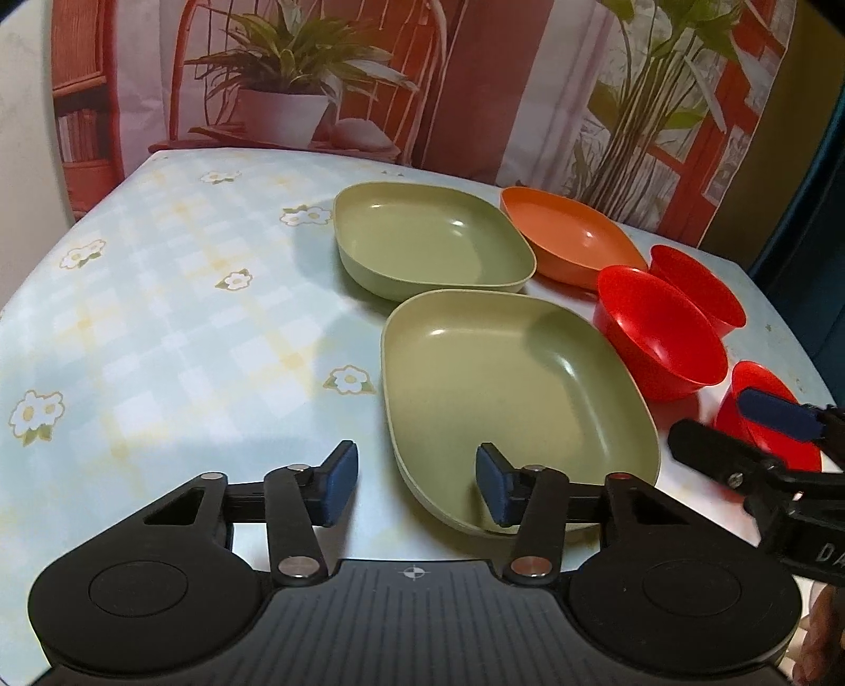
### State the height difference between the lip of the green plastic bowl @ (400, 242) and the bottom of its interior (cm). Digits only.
2.9

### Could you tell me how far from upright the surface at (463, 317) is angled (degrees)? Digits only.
31

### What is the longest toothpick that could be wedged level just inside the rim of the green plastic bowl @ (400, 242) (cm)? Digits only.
14.9

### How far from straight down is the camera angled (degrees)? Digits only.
45

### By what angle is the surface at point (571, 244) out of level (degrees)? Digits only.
8

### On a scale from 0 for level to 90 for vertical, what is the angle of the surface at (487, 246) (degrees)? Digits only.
41

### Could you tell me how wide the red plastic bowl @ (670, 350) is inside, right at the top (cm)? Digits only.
10.8

